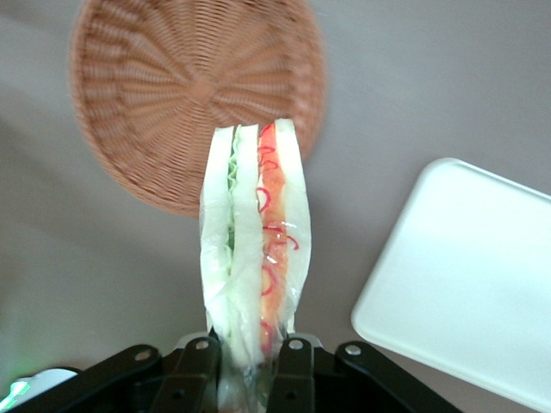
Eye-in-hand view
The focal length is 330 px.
Measured in 3D, the distance from the sandwich @ 256,240 to the basket @ 172,77 is thirty-three centimetres.
The point at 239,148 and the point at 529,33 are thirty-seven centimetres apart.
From where the picture was taken, the sandwich @ 256,240 is about fifteen centimetres away.
Of the point at 301,286 and the point at 93,87, the one sitting further away is the point at 93,87.
From where the picture was taken, the basket @ 172,77 is about forty centimetres away.
Going straight from the point at 93,87 to the point at 301,286 covers thirty-eight centimetres.
Of the point at 144,58 and the point at 21,369, the one sitting further away is the point at 21,369.
